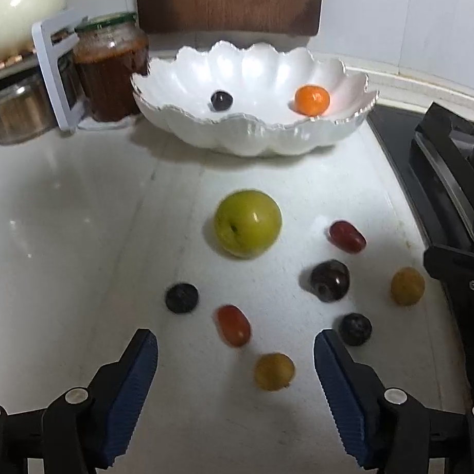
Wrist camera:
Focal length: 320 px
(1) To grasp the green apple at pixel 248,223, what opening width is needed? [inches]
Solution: I'd put it at 2 in.
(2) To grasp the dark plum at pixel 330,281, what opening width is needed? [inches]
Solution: I'd put it at 1 in.
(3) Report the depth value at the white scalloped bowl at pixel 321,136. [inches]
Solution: It's about 11 in away.
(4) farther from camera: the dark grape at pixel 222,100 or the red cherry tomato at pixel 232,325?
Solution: My answer is the dark grape.
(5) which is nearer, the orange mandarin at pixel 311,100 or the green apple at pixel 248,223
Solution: It's the green apple.
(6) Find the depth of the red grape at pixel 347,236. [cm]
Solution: About 23 cm.
